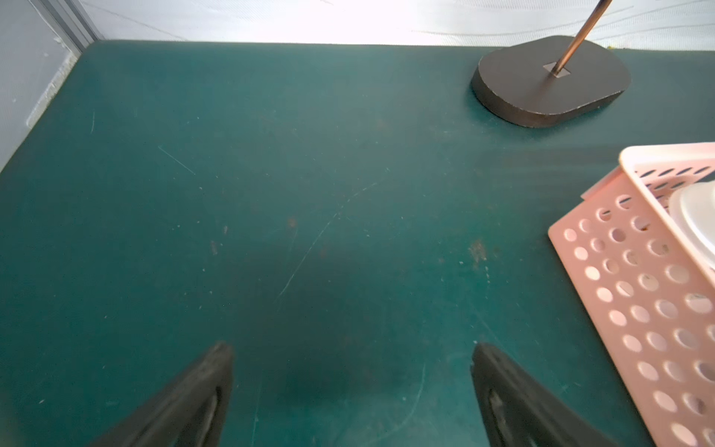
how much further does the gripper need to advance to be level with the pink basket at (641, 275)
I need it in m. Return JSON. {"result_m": 0.058}
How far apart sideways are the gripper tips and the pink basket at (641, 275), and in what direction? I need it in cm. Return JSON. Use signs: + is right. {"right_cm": 17.5}
